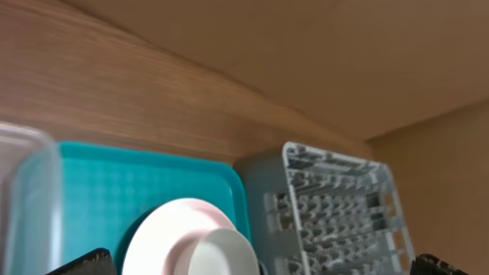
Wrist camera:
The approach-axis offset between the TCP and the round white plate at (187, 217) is 262 millimetres.
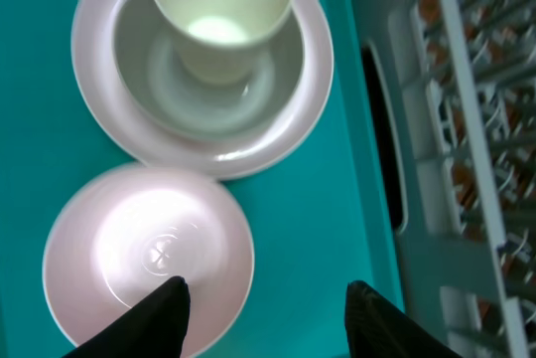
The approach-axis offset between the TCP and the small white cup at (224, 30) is 199 millimetres.
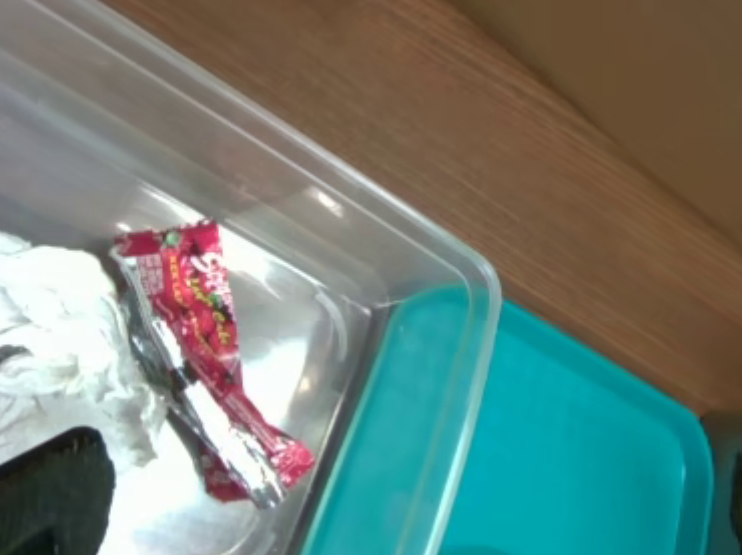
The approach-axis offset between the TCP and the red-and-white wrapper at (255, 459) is 139 millimetres.
